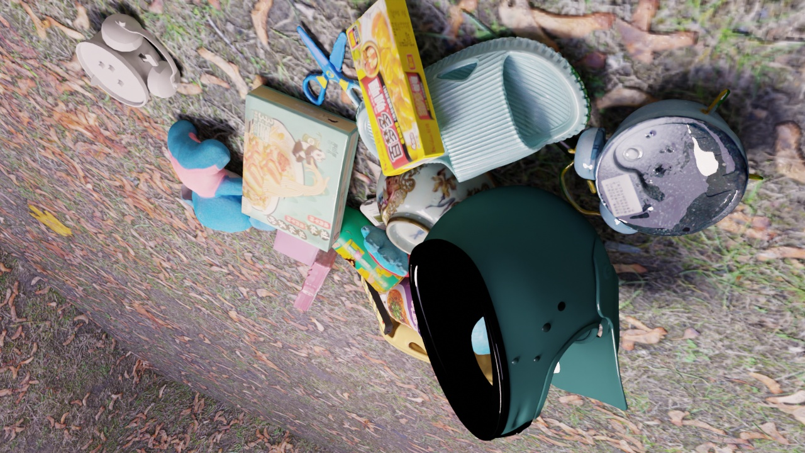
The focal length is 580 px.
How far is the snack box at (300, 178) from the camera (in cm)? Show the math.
Edge pixels: (262, 85), (326, 250)
True span parallel to the image plane ≈ 23.5 cm
Apparent span = sqrt((326 - 262)^2 + (250 - 85)^2) = 177 px
Distance from the camera = focal length * true span / apparent span = 580 * 23.5 / 177 = 77.0 cm
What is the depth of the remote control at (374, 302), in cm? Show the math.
Edge pixels: (363, 277), (386, 335)
True span parallel to the image plane ≈ 10.3 cm
Apparent span = sqrt((386 - 363)^2 + (335 - 277)^2) = 62 px
Distance from the camera = focal length * true span / apparent span = 580 * 10.3 / 62 = 96.4 cm
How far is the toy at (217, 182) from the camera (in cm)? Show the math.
Edge pixels: (176, 122), (240, 231)
True span parallel to the image plane ≈ 19.8 cm
Apparent span = sqrt((240 - 176)^2 + (231 - 122)^2) = 126 px
Distance from the camera = focal length * true span / apparent span = 580 * 19.8 / 126 = 91.1 cm
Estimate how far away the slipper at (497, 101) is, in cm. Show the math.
Edge pixels: (428, 161), (587, 97)
True span parallel to the image plane ≈ 17.1 cm
Apparent span = sqrt((587 - 428)^2 + (161 - 97)^2) = 171 px
Distance from the camera = focal length * true span / apparent span = 580 * 17.1 / 171 = 58.0 cm
